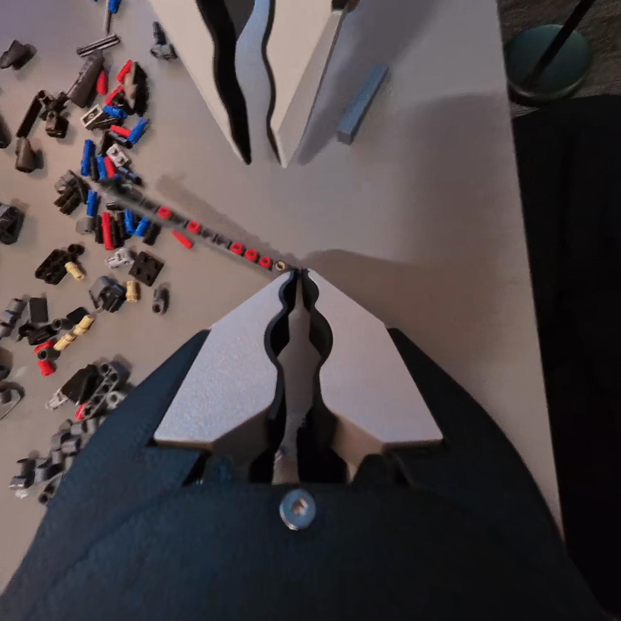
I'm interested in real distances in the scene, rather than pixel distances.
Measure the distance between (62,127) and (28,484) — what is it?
0.734 feet

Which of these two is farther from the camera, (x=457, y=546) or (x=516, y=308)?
(x=516, y=308)

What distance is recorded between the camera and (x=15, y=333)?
0.594 ft

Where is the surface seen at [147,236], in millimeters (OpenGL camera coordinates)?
(-97, 44, -170)

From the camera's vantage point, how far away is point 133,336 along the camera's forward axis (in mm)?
171

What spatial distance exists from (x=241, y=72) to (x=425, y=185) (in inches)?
5.18

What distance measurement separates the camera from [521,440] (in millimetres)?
139

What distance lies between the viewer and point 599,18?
879mm

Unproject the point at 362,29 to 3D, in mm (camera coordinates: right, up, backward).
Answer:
(29, 162, -167)

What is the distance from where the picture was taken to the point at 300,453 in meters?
0.152

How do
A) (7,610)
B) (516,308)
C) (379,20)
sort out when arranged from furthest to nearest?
(379,20), (516,308), (7,610)

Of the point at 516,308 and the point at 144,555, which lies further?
the point at 516,308

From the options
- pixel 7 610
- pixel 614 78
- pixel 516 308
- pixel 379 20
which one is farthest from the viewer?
pixel 614 78

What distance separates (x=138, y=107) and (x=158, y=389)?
0.194m

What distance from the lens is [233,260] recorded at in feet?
0.546

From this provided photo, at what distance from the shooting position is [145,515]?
4.8 centimetres

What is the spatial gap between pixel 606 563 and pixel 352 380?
0.259 meters

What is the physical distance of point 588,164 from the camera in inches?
9.44

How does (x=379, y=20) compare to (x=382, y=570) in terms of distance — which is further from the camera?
(x=379, y=20)

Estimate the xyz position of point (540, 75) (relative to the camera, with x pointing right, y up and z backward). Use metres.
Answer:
(0.647, 0.666, -0.845)

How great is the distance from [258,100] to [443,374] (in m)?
0.183

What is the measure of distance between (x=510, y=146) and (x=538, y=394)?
12.1 cm

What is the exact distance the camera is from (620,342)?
0.202 meters
